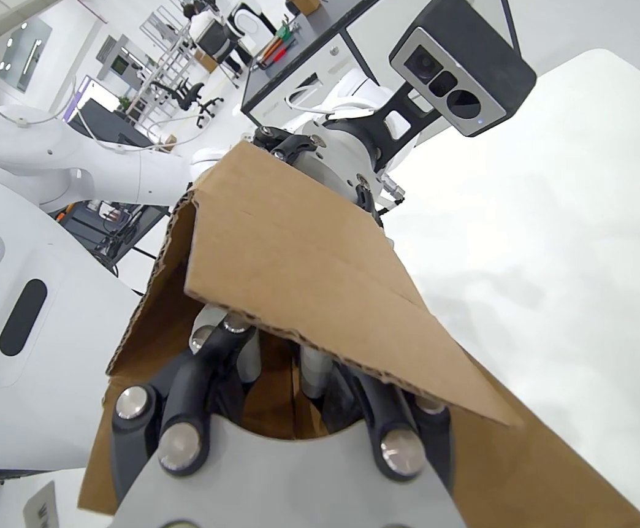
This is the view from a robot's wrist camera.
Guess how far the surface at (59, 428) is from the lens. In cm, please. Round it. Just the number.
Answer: 25
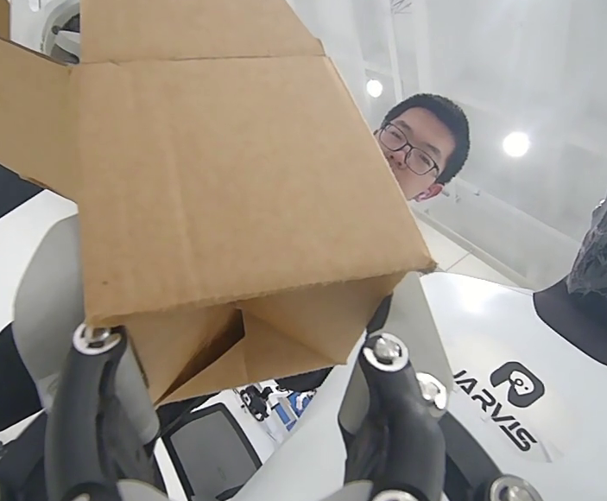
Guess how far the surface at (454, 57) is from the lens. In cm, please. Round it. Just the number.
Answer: 406
